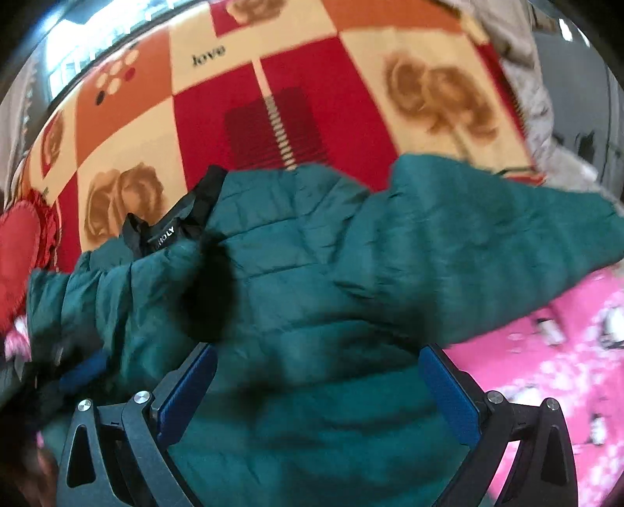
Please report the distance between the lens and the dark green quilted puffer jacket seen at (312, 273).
Estimated at 20.2 cm.

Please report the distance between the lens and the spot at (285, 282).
Estimated at 20.2 cm.

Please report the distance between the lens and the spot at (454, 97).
Estimated at 23.6 cm.

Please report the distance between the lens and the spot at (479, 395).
Estimated at 6.3 cm.

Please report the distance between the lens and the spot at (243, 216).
Estimated at 23.1 cm.

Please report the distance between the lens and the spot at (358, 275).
Estimated at 18.6 cm.

